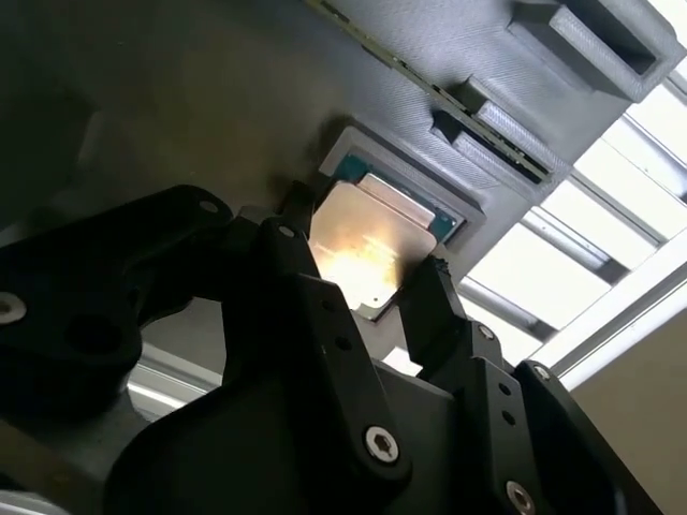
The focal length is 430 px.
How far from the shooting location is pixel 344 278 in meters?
0.15

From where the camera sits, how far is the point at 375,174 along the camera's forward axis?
0.14m

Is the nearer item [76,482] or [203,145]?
[76,482]

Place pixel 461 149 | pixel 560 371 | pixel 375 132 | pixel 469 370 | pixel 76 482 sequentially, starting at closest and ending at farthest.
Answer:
pixel 76 482 → pixel 469 370 → pixel 461 149 → pixel 375 132 → pixel 560 371

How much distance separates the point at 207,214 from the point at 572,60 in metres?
0.11

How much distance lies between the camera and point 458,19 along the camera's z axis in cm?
12.2

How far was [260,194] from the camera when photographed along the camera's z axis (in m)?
0.15

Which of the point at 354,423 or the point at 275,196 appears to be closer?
the point at 354,423

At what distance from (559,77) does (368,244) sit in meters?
0.08

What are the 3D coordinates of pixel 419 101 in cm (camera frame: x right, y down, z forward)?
(2.4, -5.0, 13.5)

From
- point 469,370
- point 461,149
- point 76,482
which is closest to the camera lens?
point 76,482

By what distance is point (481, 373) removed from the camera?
0.09 meters

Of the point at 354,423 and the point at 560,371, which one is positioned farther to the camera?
the point at 560,371

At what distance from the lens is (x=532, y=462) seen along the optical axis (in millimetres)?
75

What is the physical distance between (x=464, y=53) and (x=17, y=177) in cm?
15.4

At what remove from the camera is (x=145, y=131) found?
139 mm

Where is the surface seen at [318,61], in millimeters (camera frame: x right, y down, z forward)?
(-7, -59, 128)

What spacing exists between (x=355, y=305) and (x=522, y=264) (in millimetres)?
74

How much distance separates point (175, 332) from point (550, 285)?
164mm

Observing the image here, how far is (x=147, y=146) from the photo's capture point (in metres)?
0.14

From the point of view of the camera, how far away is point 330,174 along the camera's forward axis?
0.14 meters

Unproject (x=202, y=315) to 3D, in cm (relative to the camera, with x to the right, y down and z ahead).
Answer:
(-6.0, 2.5, 18.0)

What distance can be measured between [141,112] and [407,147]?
0.09 metres
